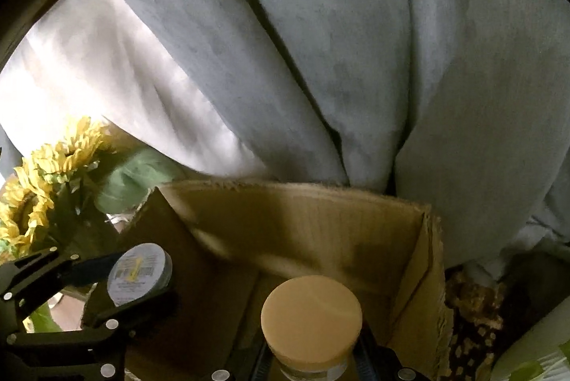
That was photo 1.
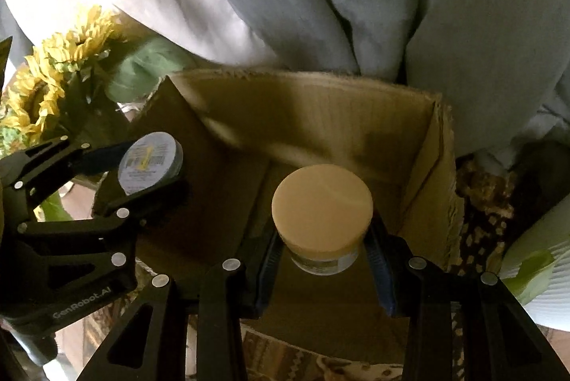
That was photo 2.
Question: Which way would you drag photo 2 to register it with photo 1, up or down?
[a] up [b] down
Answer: [b]

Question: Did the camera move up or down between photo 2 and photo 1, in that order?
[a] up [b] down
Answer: [a]

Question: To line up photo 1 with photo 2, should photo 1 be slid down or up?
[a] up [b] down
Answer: [a]

